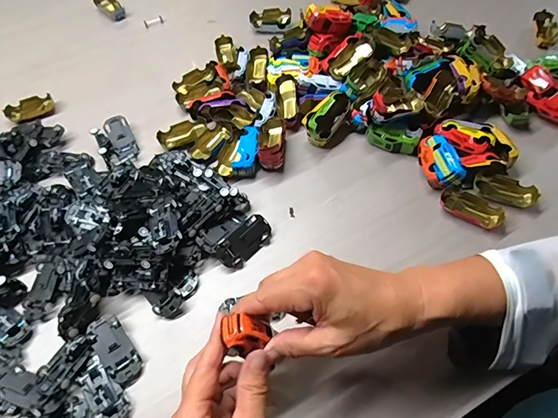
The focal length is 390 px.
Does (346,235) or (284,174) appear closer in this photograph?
(346,235)

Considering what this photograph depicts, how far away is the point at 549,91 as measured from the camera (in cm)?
45.9

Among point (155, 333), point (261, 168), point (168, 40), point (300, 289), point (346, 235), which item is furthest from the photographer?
point (168, 40)

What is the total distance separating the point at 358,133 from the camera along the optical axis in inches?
19.77

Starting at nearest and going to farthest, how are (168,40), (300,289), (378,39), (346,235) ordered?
(300,289) → (346,235) → (378,39) → (168,40)

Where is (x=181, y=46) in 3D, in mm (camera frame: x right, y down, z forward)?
(-156, -259, 625)

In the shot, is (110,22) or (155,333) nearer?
(155,333)

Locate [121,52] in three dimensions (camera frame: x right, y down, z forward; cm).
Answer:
(-24.9, -24.8, 62.3)

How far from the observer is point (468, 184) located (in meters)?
0.446

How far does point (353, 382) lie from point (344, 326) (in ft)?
0.350

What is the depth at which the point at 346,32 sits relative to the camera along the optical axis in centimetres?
54.7

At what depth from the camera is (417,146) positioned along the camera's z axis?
466 millimetres

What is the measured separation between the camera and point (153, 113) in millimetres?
547

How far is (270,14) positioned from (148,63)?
0.676 ft

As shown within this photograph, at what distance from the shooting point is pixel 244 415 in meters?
0.263

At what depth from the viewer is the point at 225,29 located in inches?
24.42

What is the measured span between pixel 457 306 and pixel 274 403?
17.9cm

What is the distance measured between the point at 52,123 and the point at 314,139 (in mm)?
355

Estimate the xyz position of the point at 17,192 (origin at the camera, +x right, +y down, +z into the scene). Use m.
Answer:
(-0.297, -0.019, 0.446)

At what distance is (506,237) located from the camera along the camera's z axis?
413 mm

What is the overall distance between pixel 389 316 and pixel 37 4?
2.695ft

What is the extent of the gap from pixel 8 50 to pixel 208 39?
0.336 m

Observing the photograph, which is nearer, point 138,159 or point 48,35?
point 138,159
